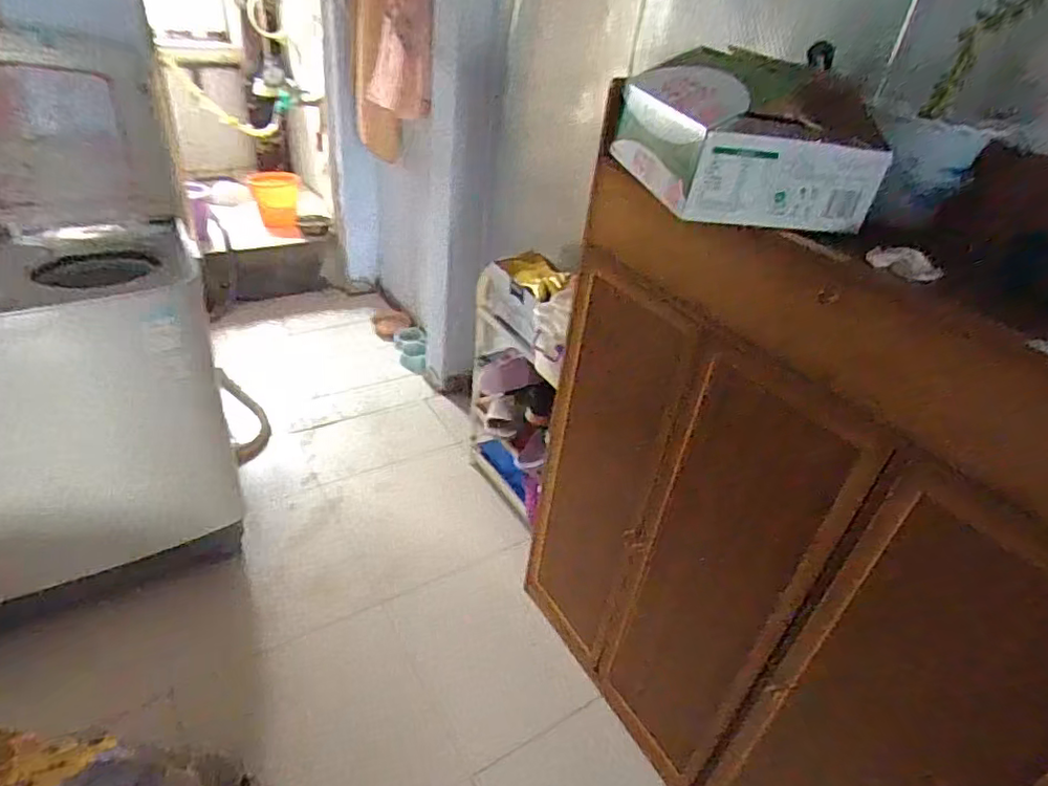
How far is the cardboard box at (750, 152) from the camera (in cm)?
84.9
